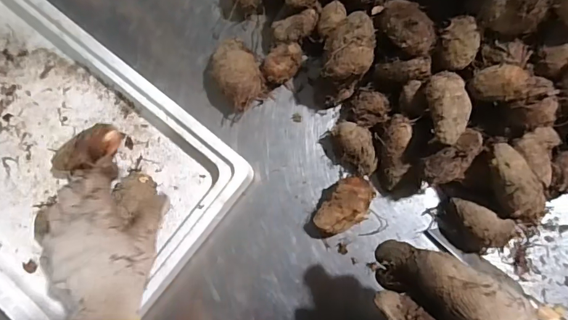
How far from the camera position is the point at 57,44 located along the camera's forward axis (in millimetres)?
515

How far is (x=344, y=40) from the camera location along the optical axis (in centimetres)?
43.0

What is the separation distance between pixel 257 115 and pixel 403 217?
206 millimetres

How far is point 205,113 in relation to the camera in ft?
1.70

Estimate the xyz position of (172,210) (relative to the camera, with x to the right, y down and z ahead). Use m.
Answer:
(-0.129, 0.058, 0.489)

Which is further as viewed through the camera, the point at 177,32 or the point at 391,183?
the point at 177,32

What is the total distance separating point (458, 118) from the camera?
39.9 centimetres

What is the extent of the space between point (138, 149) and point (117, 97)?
0.07m

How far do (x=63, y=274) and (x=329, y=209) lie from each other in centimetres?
26.8

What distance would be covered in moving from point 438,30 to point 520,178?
15.8 centimetres

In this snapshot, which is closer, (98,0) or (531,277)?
(531,277)

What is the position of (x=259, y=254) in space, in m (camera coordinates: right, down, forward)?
(-0.029, 0.109, 0.492)

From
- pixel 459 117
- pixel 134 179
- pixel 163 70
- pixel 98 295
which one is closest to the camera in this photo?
pixel 98 295

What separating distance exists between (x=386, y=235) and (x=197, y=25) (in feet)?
1.11

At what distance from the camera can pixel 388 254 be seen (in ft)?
1.18

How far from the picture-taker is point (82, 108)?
0.51m

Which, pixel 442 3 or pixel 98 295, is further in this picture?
pixel 442 3

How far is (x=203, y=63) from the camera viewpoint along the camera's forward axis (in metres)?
0.53

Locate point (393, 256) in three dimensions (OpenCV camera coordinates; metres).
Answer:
(0.089, 0.079, 0.354)

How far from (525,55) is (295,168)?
0.25m

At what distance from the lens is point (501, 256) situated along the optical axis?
0.47 meters

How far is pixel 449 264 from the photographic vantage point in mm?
329

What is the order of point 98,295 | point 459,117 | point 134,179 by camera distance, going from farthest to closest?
point 134,179 → point 459,117 → point 98,295
